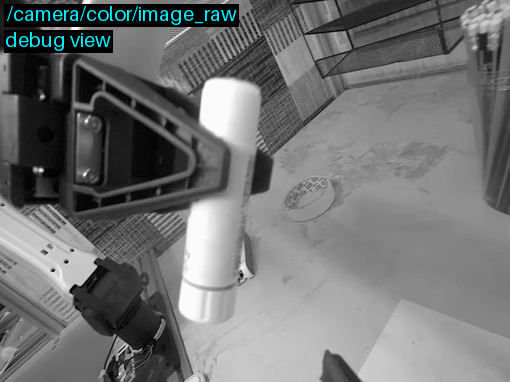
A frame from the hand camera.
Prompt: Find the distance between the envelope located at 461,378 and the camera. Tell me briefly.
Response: That's 21.5cm.

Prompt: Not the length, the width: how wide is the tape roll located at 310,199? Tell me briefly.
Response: I'd put it at 8.9cm.

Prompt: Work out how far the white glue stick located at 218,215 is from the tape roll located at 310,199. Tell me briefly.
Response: I get 41.4cm.

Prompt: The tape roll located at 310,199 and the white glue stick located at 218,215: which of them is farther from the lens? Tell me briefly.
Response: The farther one is the tape roll.

